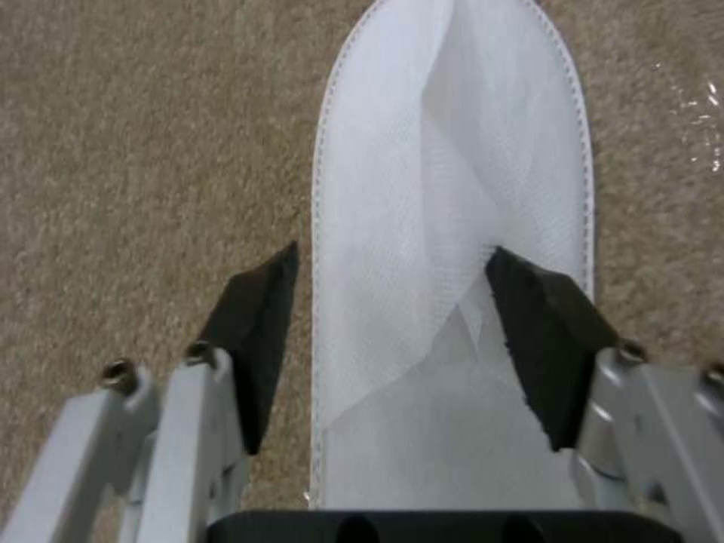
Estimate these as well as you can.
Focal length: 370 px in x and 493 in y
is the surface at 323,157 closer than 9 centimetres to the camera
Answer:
Nope
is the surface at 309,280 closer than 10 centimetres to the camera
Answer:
Nope
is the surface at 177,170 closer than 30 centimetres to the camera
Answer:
Yep
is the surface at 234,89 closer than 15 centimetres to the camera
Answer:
Nope
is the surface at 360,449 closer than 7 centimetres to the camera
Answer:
Nope
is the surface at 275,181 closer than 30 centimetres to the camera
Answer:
Yep
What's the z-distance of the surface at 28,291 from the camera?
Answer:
About 18.6 centimetres
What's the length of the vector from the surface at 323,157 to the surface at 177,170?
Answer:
About 8.1 centimetres
